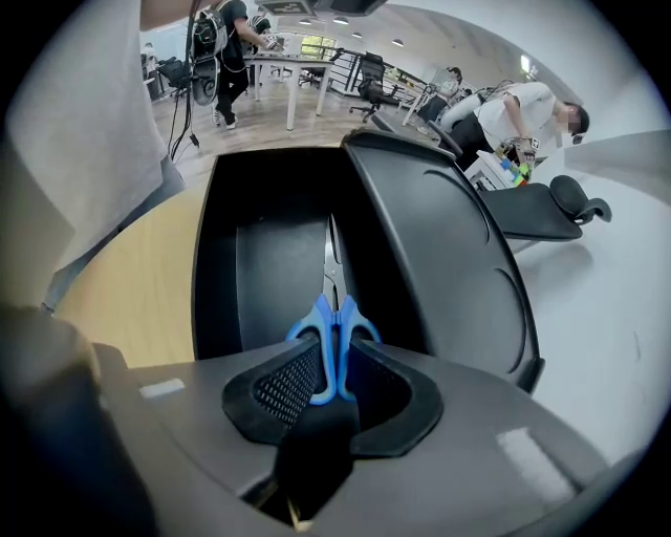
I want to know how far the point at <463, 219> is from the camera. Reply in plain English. The distance from the camera to the point at <463, 219> is 11.1 cm.
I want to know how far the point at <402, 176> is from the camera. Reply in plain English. The distance from the camera to the point at <402, 176> is 11.0 cm.
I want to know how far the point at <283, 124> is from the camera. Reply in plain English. The distance from the camera to the point at <283, 124> is 156.3 cm.
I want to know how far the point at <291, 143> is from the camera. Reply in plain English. The distance from the camera to the point at <291, 143> is 143.1 cm.
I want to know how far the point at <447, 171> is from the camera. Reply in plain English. The distance from the camera to the point at <447, 171> is 13.2 cm.
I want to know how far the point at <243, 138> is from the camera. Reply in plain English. The distance from the camera to the point at <243, 138> is 132.6 cm.
